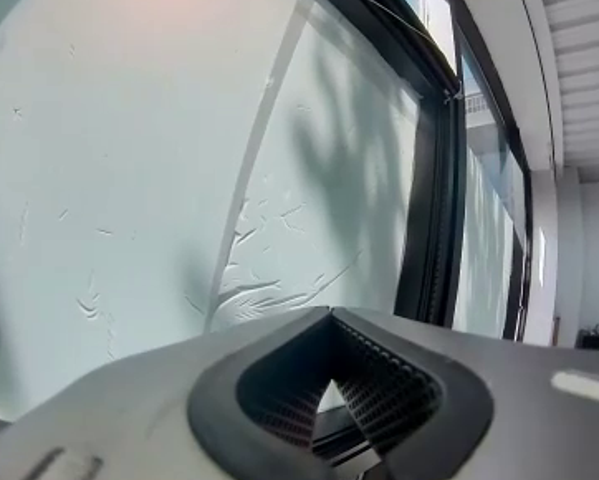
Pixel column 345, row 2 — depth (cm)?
32.6 centimetres, roughly.
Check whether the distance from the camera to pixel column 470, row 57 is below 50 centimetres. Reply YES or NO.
NO
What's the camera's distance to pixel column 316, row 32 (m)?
It's about 0.337 metres away.
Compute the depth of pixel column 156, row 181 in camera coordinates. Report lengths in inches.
Roughly 9.5 inches.
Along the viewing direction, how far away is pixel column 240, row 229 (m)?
Close to 0.305 metres.
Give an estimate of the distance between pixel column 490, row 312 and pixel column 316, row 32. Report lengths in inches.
About 64.6 inches, straight-line.
